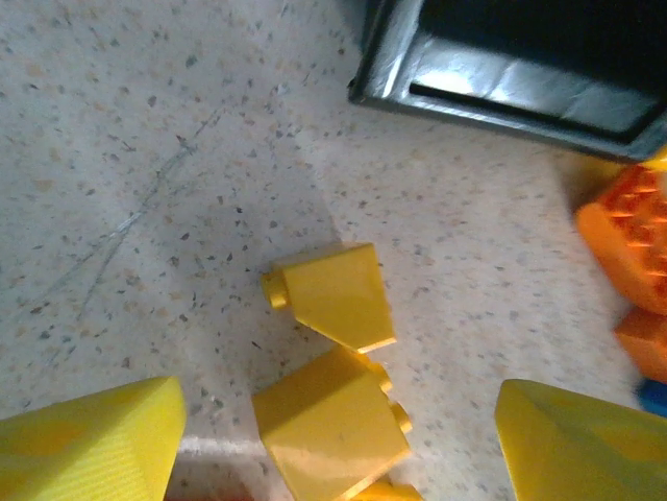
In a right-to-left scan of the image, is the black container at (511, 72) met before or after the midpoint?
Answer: before
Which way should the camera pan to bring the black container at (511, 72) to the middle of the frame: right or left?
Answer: right
